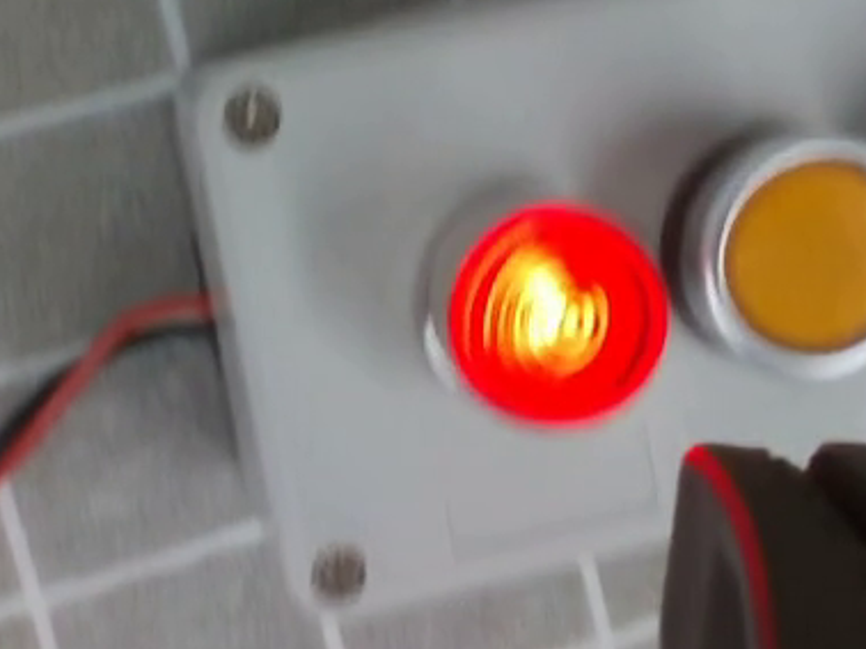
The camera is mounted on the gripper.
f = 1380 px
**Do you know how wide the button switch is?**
2.5 cm

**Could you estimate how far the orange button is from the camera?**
16.5 cm

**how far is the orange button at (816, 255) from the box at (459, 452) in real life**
4.9 cm

